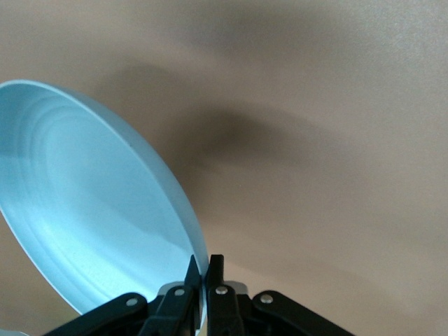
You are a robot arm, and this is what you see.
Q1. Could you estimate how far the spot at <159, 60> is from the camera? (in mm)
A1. about 241 mm

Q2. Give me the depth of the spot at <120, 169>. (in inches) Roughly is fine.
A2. about 6 in

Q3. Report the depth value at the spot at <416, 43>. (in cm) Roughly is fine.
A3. about 18 cm

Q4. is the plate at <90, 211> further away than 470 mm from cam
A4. no

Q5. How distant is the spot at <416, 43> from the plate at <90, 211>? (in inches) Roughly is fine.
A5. about 10 in

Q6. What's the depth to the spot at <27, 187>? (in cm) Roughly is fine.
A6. about 20 cm

